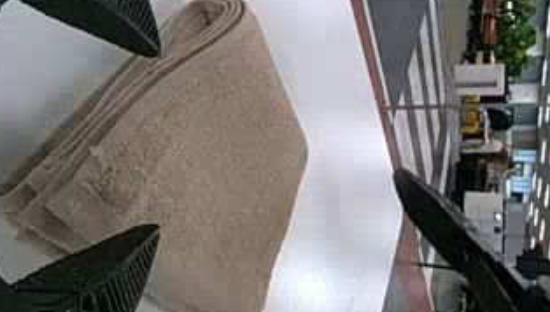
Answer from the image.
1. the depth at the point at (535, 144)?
approx. 7.08 m
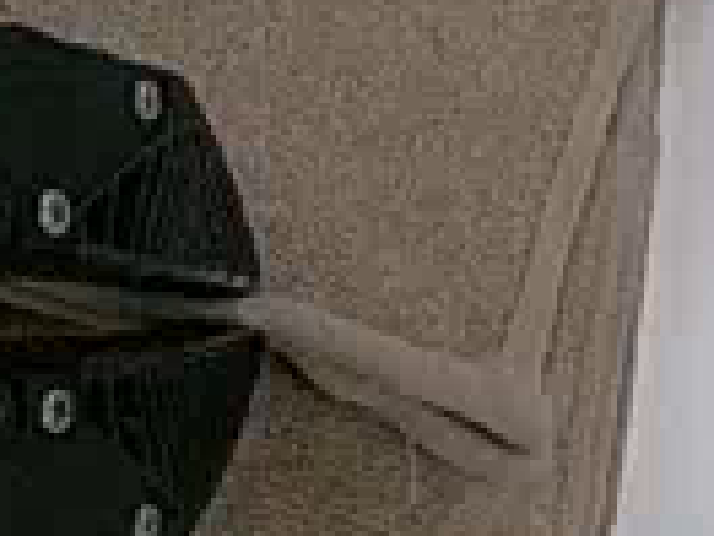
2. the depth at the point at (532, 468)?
approx. 0.24 m
